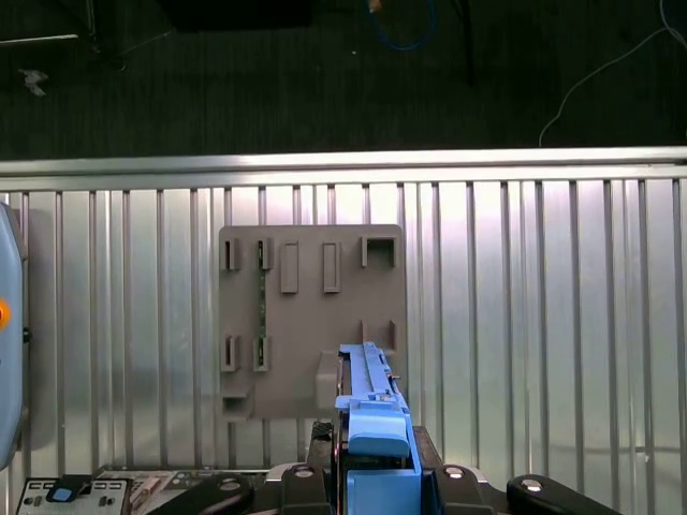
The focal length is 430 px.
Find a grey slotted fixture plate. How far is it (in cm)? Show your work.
Position in the image: (335, 279)
Edge pixels: (220, 323), (405, 321)
Span in pixels = sqrt((405 - 220)^2 + (323 - 321)^2) = 185 px
Physical span: about 20.8 cm
Depth = focal length * physical span / span in pixels = 430 * 20.8 / 185 = 48.3 cm
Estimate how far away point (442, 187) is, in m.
0.487
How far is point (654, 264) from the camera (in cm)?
48.7
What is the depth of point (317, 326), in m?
0.475
